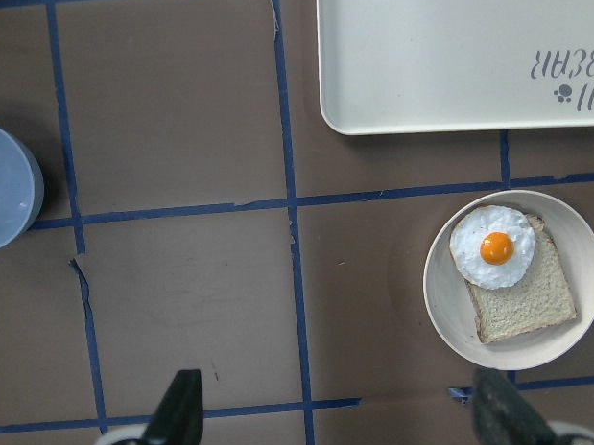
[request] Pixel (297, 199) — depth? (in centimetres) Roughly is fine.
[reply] From where the picture was taken, pixel (297, 199) is about 50 cm away.
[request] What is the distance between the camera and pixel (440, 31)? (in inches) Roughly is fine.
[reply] Relative to the camera, pixel (440, 31) sits at a depth of 19 in.
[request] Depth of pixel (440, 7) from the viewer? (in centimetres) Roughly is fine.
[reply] The distance between the lens and pixel (440, 7) is 48 cm.
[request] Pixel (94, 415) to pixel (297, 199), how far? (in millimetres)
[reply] The real-world distance between pixel (94, 415) and pixel (297, 199) is approximately 345 mm.
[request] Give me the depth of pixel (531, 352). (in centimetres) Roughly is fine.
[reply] The camera is separated from pixel (531, 352) by 50 cm.
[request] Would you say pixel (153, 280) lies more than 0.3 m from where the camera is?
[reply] yes
